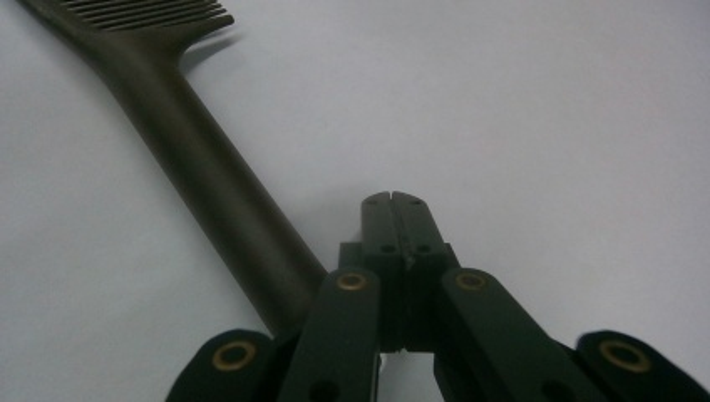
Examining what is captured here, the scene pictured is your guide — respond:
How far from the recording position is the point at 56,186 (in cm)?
9.7

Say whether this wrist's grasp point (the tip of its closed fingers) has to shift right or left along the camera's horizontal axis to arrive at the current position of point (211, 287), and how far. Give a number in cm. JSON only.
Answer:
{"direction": "left", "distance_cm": 4.9}

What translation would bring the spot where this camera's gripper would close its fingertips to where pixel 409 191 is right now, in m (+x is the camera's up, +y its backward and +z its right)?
(0.011, -0.013, 0.009)

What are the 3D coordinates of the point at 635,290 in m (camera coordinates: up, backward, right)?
(-0.034, -0.138, 0.107)

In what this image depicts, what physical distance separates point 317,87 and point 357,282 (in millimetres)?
86

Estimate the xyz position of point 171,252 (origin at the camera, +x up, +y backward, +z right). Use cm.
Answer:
(-1.4, -9.9, -5.0)

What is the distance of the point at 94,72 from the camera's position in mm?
112

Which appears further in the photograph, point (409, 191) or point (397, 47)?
point (397, 47)

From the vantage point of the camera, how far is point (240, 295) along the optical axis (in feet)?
0.327

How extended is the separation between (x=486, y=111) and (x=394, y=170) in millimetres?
54

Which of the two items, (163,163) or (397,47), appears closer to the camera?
(163,163)

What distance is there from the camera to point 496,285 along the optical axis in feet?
0.223

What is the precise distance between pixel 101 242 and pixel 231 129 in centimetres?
4.9

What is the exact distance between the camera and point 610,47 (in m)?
0.194

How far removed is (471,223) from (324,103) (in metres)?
0.068

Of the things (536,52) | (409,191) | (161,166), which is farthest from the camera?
(536,52)

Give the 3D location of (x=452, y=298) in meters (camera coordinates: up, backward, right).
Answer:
(-0.017, -0.064, 0.017)

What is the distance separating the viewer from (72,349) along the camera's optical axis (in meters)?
0.086

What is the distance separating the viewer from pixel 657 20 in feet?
0.714

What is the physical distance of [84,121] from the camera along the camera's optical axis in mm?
106

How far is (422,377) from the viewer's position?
105 millimetres

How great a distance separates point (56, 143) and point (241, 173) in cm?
6.1

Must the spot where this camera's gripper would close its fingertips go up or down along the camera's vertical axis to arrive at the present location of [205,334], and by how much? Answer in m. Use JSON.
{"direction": "down", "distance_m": 0.027}

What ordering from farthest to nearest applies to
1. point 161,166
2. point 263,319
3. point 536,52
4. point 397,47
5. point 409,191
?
point 536,52 → point 397,47 → point 409,191 → point 161,166 → point 263,319

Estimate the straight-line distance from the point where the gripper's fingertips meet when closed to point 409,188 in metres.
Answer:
0.020

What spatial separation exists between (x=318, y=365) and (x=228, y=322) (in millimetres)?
55

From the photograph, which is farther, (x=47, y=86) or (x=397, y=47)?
(x=397, y=47)
